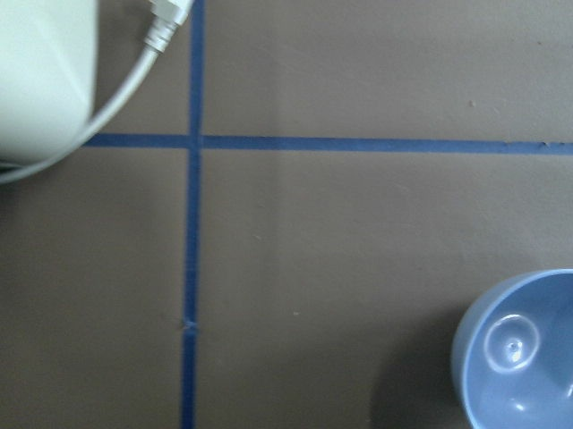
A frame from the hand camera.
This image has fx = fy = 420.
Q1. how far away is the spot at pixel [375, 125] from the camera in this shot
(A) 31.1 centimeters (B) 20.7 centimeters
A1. (A)

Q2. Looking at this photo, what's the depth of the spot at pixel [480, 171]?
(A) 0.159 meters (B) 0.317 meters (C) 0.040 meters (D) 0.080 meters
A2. (B)

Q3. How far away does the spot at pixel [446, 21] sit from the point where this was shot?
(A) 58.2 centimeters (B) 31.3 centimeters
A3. (B)

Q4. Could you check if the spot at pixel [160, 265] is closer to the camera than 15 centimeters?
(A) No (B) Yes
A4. (A)

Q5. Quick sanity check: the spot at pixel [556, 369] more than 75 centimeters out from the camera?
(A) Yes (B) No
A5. (B)

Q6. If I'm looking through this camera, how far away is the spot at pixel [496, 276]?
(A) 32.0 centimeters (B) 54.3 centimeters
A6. (A)

